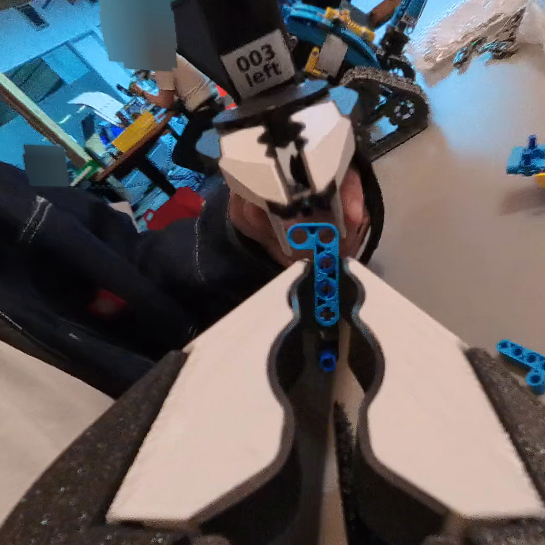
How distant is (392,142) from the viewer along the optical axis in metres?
0.474

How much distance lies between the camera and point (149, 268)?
0.475m

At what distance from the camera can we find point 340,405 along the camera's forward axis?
26.0cm

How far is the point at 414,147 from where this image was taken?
44.4 centimetres

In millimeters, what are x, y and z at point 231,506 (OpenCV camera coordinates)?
(-5, 35, 64)

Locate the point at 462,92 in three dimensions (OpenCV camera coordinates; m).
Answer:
(0.203, -0.186, 0.457)

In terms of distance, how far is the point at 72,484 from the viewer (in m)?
0.070

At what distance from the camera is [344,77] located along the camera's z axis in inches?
18.20

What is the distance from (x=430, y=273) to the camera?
0.292 m

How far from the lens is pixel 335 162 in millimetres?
183

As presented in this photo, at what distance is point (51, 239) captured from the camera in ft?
1.350
